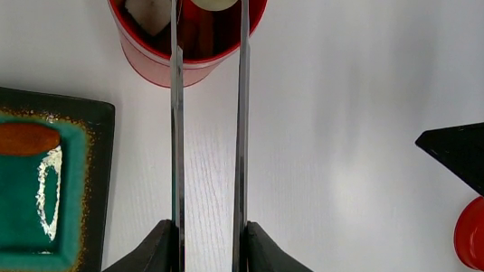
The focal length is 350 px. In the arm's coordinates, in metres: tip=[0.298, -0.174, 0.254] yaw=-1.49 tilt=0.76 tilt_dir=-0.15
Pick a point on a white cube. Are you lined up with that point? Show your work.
White cube: at (149, 4)
Going straight down, the gripper lands at: (167, 172)
Error right in the picture ≈ -0.018 m
Error up in the picture ≈ 0.161 m
Picture right, in the arm's axes = (cos(yaw), sin(yaw)) = (cos(-1.49), sin(-1.49)) = (0.081, -0.997)
Picture up, in the arm's axes = (-sin(yaw), cos(yaw)) = (0.997, 0.081)
Move = error right × picture right + error up × picture up = -0.018 × (0.081, -0.997) + 0.161 × (0.997, 0.081) = (0.159, 0.031) m
Target = tip + move = (0.298, -0.174) + (0.159, 0.031) = (0.457, -0.143) m
Length of the move = √(0.159² + 0.031²) = 0.162 m
Lined up (within 0.02 m)? 0.162 ≥ 0.02, so no
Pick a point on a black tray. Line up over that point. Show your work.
Black tray: at (100, 191)
Going straight down, the gripper lands at: (167, 172)
Error right in the picture ≈ -0.068 m
Error up in the picture ≈ -0.017 m
Picture right, in the arm's axes = (cos(yaw), sin(yaw)) = (cos(-1.49), sin(-1.49)) = (0.081, -0.997)
Picture up, in the arm's axes = (-sin(yaw), cos(yaw)) = (0.997, 0.081)
Move = error right × picture right + error up × picture up = -0.068 × (0.081, -0.997) + (-0.017) × (0.997, 0.081) = (-0.022, 0.066) m
Target = tip + move = (0.298, -0.174) + (-0.022, 0.066) = (0.276, -0.108) m
Length of the move = √((-0.022)² + 0.066²) = 0.070 m
Lined up to begin with (within 0.02 m)? 0.070 ≥ 0.02, so no
